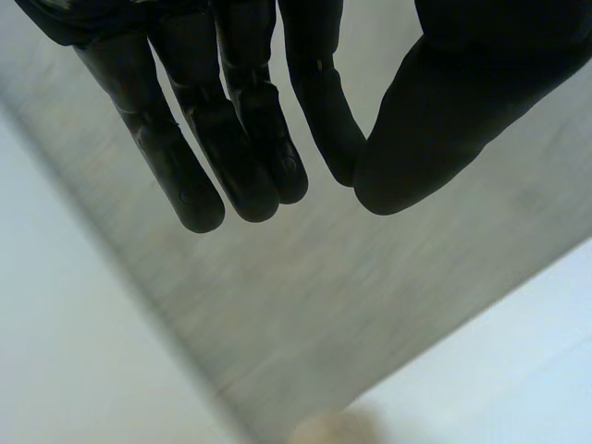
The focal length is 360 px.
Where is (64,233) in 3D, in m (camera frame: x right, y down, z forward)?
(-0.352, 0.013, 0.544)

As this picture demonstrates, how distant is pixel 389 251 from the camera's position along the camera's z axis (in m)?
0.574

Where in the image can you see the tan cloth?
(333, 432)

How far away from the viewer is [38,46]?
564mm

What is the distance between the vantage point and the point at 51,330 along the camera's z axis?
0.453 metres

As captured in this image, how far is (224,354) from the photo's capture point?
585mm

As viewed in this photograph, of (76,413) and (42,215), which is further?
(42,215)

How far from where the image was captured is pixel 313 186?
0.570 m

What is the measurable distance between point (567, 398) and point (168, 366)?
495mm

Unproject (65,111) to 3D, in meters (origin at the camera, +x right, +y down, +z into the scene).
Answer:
(-0.365, -0.179, 0.567)

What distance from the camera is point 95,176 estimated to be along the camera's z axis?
57.2 cm

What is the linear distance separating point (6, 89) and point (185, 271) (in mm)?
399

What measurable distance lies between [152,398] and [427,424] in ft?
1.164

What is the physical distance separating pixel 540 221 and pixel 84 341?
0.690 meters

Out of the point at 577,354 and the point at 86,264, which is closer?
the point at 577,354

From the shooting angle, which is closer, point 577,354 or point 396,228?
point 577,354

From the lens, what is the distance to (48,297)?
0.475m

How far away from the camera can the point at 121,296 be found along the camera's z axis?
55.9 cm
